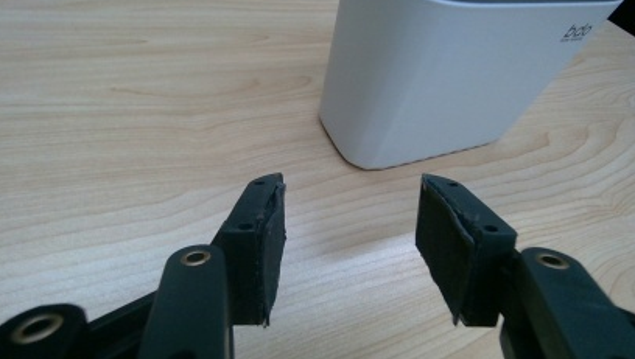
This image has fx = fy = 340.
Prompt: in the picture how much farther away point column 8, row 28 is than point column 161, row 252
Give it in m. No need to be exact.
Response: It's 0.08 m deeper.

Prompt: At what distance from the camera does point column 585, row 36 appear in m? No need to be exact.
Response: It's roughly 0.19 m from the lens.

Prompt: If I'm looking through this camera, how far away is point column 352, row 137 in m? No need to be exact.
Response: 0.20 m from the camera.

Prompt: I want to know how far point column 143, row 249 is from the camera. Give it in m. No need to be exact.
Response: That's 0.16 m.

